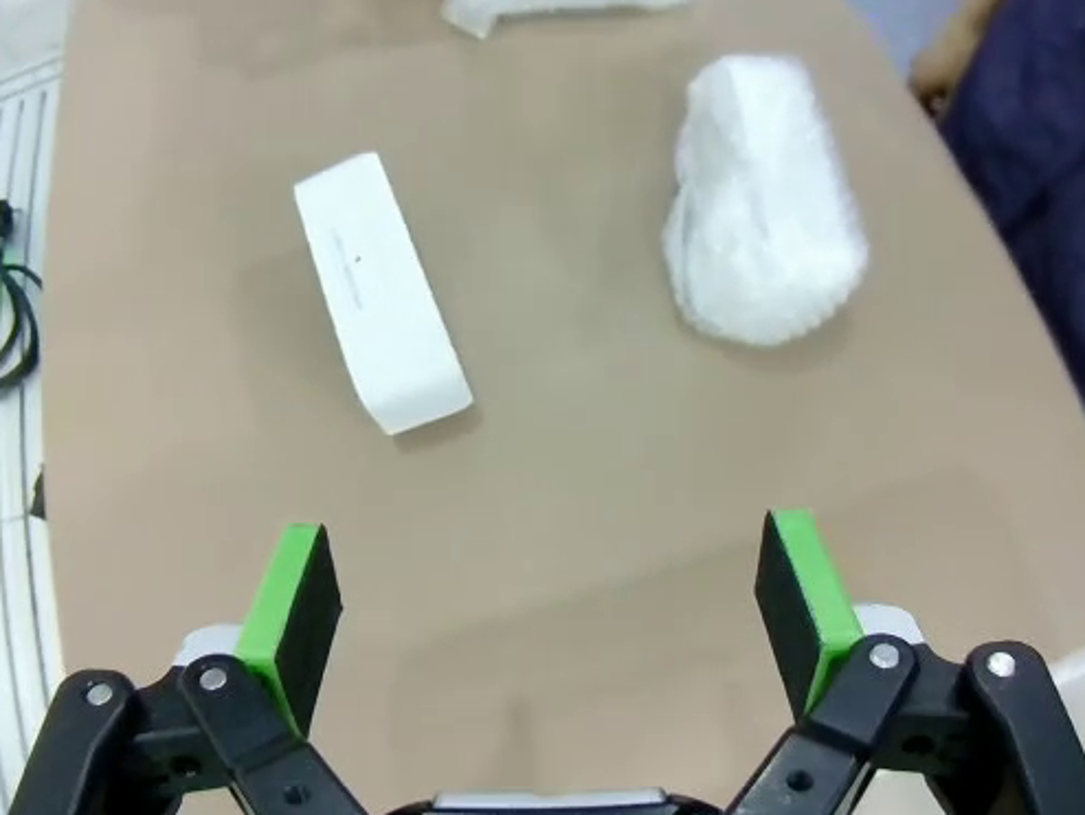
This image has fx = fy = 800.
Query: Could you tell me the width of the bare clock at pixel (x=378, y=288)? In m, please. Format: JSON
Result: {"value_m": 0.047}
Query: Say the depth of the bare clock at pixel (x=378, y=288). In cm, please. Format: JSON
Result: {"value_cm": 36.5}
